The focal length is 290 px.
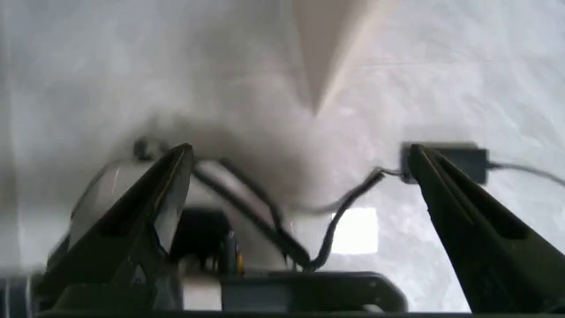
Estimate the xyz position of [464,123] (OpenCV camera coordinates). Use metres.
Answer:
(0.495, -0.095, 0.776)

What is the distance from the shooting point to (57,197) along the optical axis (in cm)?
84.4

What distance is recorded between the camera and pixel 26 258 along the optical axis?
856mm

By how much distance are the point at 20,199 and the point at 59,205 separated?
0.120 meters

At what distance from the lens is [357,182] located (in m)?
0.800

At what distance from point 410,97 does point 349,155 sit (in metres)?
0.226

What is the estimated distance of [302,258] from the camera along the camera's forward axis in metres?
0.601

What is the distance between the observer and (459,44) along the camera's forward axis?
0.761 metres

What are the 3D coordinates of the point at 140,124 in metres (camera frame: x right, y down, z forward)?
(-0.401, -0.095, 0.822)

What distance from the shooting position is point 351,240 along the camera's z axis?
0.813m

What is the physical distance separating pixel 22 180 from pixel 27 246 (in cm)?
19.8

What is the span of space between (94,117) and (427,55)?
946 mm

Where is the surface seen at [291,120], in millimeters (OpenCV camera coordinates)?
(28, -104, 794)

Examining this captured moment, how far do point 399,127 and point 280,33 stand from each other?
1.346 ft

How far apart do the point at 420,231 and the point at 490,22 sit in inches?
23.18

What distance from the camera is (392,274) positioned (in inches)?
32.11

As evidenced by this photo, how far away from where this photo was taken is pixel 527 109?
76.8 centimetres

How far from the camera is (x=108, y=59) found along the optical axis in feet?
2.705
